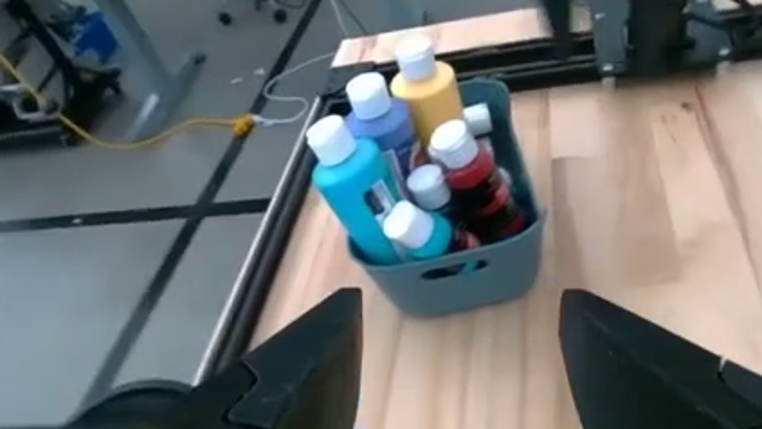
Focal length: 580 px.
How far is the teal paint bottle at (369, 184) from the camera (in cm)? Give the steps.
Real span ≈ 4.5 cm
Edges: (334, 208), (389, 171)
Span in the image = √((389 - 334)² + (208 - 171)²) = 66 px
Depth = focal length · real span / span in the image = 580 · 4.5 / 66 = 39.5 cm
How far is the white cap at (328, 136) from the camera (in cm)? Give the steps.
Real span ≈ 3.1 cm
Edges: (319, 121), (343, 161)
Span in the image = √((343 - 319)² + (161 - 121)²) = 47 px
Depth = focal length · real span / span in the image = 580 · 3.1 / 47 = 38.3 cm
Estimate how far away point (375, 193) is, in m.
0.39
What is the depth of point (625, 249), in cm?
45.4
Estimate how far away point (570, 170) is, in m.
0.53
